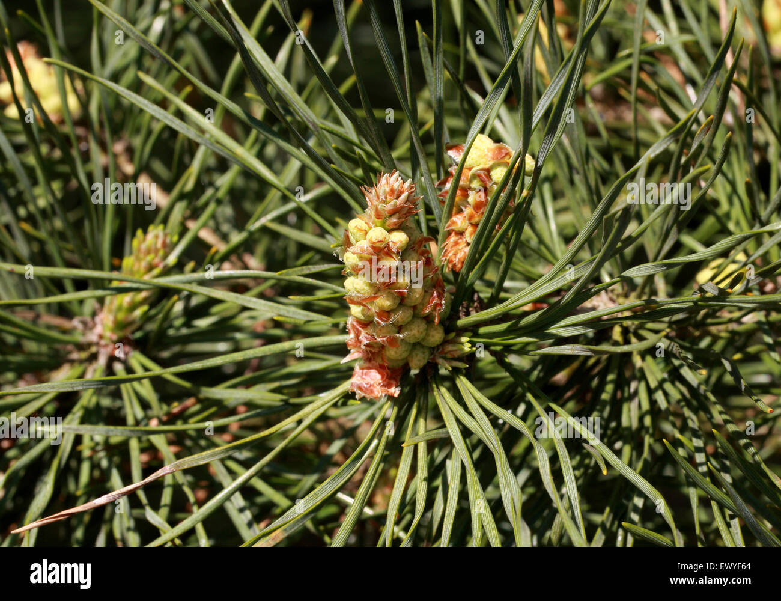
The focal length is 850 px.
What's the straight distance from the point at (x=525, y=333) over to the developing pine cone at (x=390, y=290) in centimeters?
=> Approximately 2.2 cm
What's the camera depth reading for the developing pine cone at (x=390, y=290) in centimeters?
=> Approximately 11.6 cm
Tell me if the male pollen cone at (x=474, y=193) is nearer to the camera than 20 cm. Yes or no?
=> Yes
